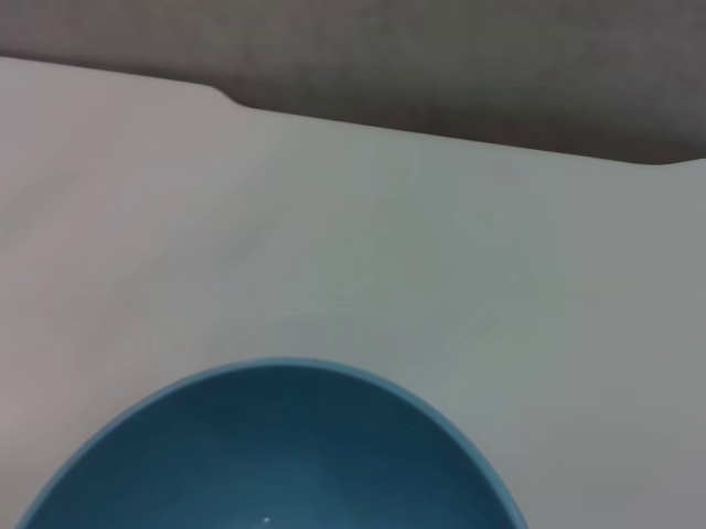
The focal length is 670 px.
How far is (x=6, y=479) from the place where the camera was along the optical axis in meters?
0.310

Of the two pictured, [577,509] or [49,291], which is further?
[49,291]

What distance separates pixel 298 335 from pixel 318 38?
10.28 inches

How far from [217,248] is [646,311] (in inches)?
10.05

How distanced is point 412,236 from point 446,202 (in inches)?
1.65

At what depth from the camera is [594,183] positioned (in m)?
0.451

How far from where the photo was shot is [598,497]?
0.288m

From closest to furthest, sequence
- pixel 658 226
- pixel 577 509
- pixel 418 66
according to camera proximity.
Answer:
1. pixel 577 509
2. pixel 658 226
3. pixel 418 66

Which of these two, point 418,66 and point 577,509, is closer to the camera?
point 577,509

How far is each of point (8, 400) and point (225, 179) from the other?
0.673ft

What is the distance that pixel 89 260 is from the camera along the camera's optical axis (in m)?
0.423

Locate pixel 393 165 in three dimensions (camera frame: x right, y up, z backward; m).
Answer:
(0.024, 0.072, -0.481)

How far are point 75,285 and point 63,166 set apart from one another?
0.450 ft

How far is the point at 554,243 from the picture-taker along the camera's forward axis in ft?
1.349

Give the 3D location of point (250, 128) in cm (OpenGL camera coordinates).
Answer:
(-8.6, 10.8, -52.5)

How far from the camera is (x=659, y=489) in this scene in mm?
289

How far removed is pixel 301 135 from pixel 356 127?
1.70 inches

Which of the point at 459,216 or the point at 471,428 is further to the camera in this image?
the point at 459,216

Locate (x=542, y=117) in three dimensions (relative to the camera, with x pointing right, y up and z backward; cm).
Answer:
(13.5, 11.1, -49.9)

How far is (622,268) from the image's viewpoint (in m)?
0.391

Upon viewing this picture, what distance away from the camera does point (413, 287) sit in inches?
15.33

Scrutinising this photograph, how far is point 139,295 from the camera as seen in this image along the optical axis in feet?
1.301

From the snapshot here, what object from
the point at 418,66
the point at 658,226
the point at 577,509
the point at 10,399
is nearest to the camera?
the point at 577,509
